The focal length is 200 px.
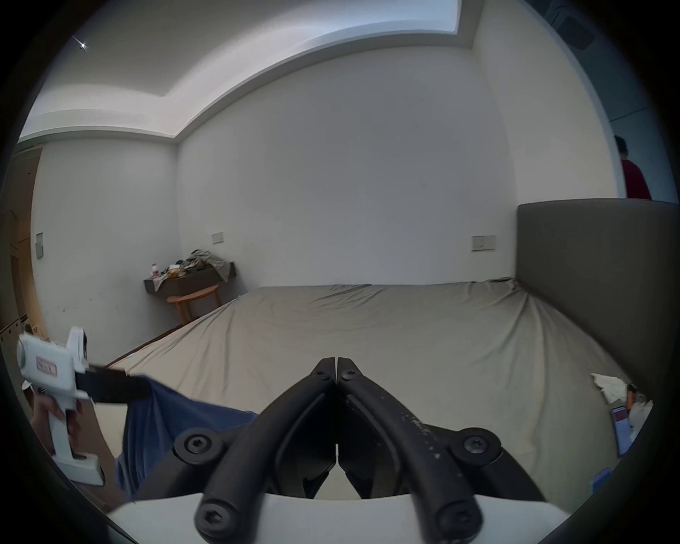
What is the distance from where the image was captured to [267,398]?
46.0 cm

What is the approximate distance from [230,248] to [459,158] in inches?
77.65

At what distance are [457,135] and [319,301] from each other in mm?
1388

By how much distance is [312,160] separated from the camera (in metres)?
1.286

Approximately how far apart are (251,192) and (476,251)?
1.742 metres

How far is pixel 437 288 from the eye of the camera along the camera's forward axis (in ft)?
3.740

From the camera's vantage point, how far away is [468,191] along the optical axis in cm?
102.9

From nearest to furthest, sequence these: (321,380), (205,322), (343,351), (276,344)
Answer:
1. (321,380)
2. (343,351)
3. (276,344)
4. (205,322)

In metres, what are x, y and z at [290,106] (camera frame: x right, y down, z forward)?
(-0.401, -1.337, 1.220)

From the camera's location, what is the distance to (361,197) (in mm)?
1253

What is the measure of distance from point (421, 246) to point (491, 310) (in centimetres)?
60.3

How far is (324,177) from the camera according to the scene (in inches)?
50.83

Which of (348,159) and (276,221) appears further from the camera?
(276,221)

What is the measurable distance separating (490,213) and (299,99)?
5.350ft

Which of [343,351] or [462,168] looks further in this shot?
[462,168]

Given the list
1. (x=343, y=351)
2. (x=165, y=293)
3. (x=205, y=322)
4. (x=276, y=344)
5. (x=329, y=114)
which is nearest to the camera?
(x=343, y=351)

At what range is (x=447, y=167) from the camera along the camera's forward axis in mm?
1033

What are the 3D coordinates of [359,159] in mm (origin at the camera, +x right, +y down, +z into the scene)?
(127, -752, 1195)

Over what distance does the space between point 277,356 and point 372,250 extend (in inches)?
35.68

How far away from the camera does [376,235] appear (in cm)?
128.4

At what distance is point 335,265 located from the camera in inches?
55.79

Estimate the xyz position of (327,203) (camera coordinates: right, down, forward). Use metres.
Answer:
(-0.088, -0.479, 1.330)

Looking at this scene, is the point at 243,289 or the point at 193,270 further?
the point at 243,289
